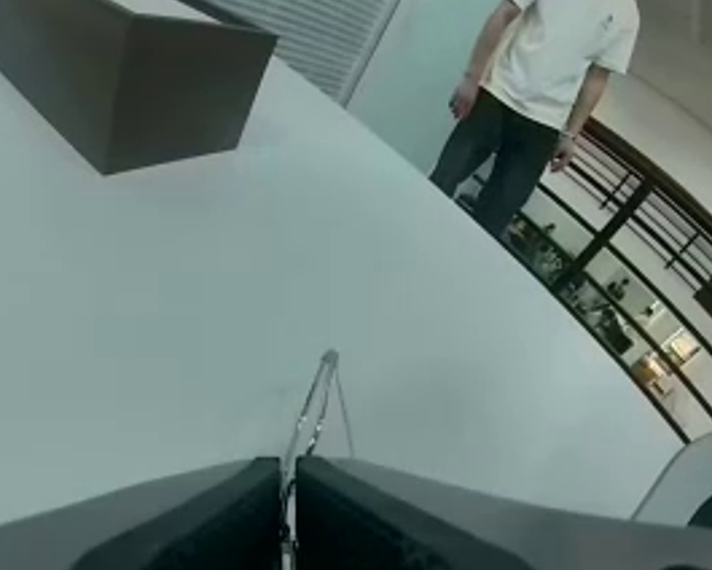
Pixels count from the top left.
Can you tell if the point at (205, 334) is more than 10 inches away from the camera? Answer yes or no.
No

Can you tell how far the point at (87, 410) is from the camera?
4.9 inches

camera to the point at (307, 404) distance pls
7.0 inches

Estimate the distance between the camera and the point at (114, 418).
5.0 inches

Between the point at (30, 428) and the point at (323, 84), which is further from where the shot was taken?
The point at (323, 84)

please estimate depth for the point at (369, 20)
41.0 inches

